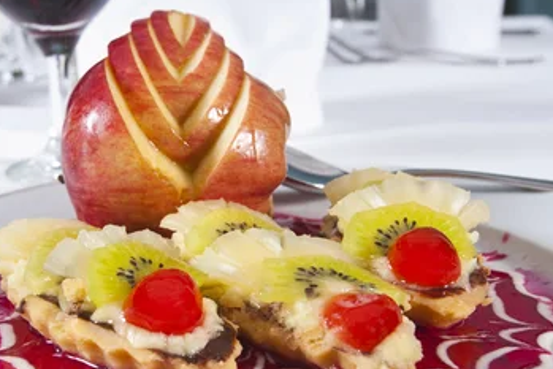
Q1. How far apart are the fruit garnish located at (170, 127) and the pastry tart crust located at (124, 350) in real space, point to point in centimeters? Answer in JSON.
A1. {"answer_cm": 13.0}

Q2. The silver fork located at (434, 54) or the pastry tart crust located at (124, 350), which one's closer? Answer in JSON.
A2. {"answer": "pastry tart crust"}

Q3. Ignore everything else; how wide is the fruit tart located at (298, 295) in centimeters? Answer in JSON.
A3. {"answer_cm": 3.9}

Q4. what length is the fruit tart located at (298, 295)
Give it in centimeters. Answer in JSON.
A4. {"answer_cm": 8.9}

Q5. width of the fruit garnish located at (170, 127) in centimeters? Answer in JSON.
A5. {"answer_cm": 8.6}

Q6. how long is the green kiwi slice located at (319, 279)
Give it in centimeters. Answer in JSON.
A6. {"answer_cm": 4.7}

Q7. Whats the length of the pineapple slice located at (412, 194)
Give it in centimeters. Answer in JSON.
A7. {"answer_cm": 5.3}

